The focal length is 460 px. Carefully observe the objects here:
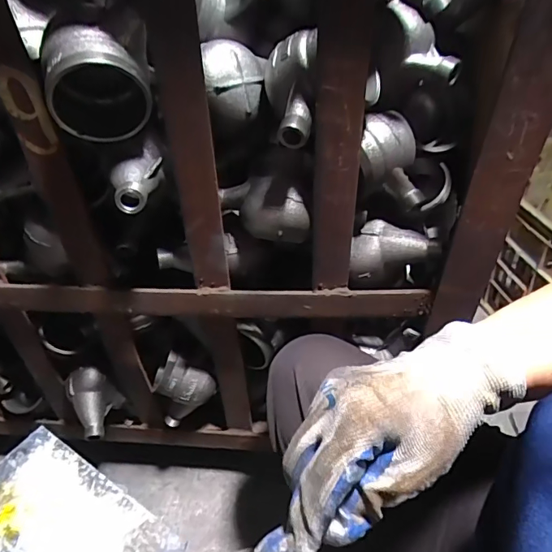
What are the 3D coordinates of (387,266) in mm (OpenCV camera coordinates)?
(118, -10, 481)

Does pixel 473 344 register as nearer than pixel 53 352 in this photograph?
Yes

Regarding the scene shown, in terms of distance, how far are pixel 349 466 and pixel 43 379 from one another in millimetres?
595

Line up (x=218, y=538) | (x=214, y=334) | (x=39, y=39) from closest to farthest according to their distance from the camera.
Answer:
(x=39, y=39) < (x=214, y=334) < (x=218, y=538)

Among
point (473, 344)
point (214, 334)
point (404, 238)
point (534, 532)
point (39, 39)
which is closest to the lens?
point (534, 532)

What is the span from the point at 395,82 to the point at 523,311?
24.3cm

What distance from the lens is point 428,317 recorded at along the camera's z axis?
1.693 ft

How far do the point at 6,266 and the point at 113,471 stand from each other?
0.474 metres

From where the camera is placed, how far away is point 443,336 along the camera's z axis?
0.950ft

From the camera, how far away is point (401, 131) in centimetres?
43.8

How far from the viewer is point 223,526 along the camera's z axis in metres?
0.762

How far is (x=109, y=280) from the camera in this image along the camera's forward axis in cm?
52.5

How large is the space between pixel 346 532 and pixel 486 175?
0.979ft

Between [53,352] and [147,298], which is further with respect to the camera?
[53,352]

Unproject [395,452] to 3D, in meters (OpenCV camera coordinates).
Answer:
(0.061, 0.090, 0.233)

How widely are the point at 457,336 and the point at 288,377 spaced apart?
23.8cm

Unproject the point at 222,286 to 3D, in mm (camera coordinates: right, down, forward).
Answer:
(-60, 11, 507)

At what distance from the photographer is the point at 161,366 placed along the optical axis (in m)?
0.699

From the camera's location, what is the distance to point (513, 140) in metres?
0.366

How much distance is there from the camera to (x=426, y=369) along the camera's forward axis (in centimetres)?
26.0

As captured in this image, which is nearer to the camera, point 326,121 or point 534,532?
point 534,532

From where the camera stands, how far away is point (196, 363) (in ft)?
2.080

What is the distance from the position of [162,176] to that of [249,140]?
0.088 meters
